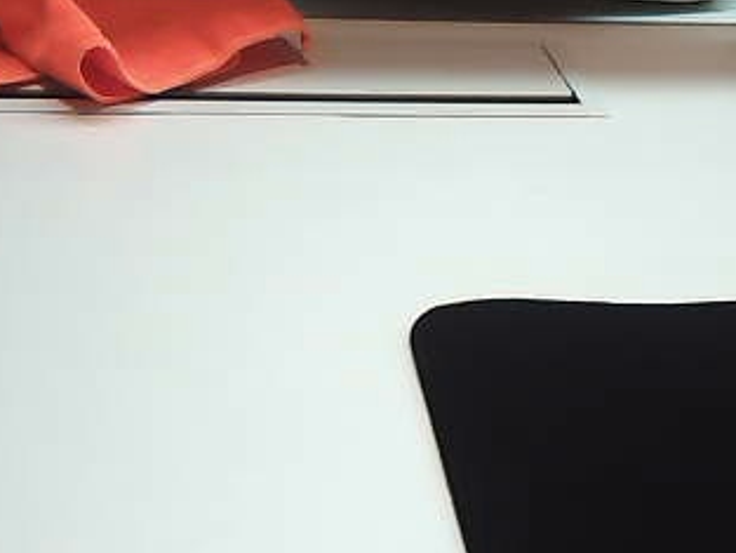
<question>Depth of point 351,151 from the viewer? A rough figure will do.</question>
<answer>Somewhere near 529 millimeters.</answer>
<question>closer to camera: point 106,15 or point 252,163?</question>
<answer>Should be point 252,163.</answer>
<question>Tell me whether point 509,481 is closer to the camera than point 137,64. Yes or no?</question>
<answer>Yes</answer>
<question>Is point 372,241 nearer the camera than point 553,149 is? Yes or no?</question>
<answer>Yes</answer>
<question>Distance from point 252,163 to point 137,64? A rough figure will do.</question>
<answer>Estimated: 104 millimeters.</answer>
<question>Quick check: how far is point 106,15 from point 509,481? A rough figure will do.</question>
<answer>About 417 millimeters, straight-line.</answer>
